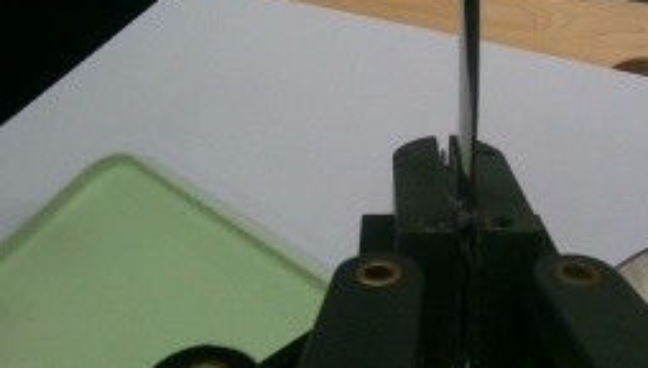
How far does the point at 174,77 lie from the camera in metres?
0.55

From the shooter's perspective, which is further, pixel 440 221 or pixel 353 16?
pixel 353 16

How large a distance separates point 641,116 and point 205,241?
0.30m

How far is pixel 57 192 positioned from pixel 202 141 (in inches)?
4.84

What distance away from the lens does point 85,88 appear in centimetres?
60.3

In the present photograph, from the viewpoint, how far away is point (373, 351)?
6.0cm

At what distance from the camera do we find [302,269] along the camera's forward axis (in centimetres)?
33.8

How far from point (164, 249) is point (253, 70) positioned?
0.611 feet

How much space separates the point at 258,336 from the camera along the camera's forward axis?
1.086ft

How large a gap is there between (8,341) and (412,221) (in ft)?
1.35

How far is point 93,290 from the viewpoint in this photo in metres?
0.41

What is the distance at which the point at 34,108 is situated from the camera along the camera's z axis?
611 mm

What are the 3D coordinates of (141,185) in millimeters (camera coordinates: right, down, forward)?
(-143, 0, 463)

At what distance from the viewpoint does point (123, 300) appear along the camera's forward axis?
0.39 meters

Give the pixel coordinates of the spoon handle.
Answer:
[468,39]

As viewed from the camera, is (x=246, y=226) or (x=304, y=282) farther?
(x=246, y=226)

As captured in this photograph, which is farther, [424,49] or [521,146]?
[424,49]

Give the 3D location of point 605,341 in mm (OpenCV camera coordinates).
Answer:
(31, 17, 58)
